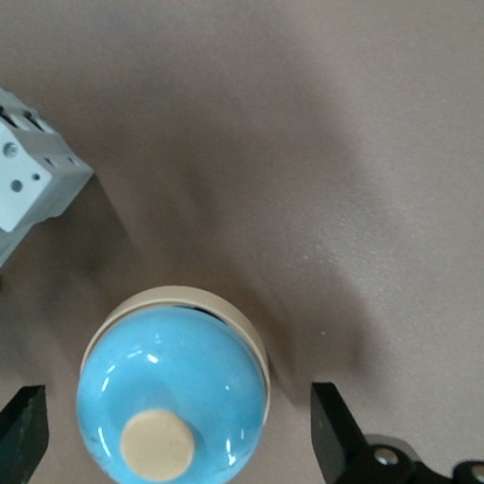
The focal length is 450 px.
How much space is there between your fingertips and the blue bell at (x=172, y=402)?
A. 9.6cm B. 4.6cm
B
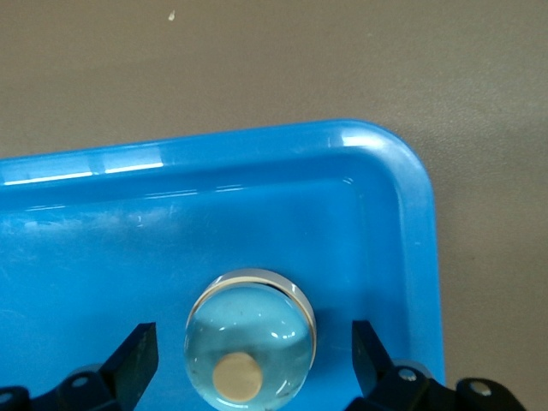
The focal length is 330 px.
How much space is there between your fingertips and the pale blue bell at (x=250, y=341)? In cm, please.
2.9cm
